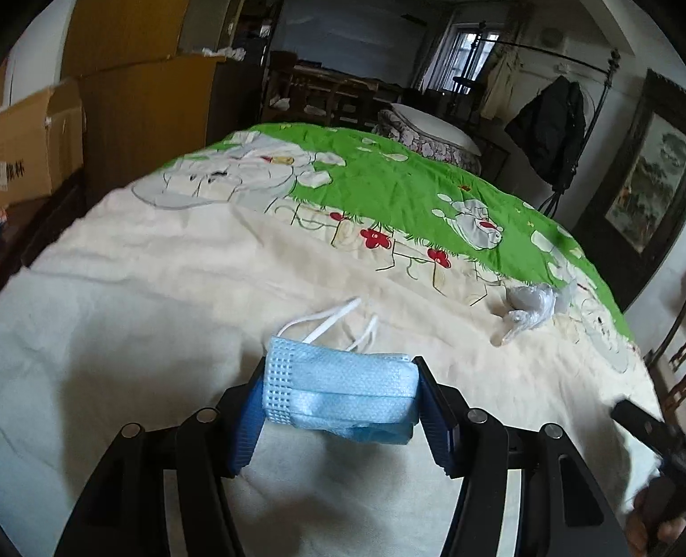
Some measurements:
How much farther away does point 385,62 sit than point 318,309? (Unit: mm) Digits only. -> 2648
I'm wondering how far point 379,82 is from point 385,62. (Unit: mm) Digits only. -> 316
camera to point 357,445 distance pls
(Unit: mm) Digits only. -> 110
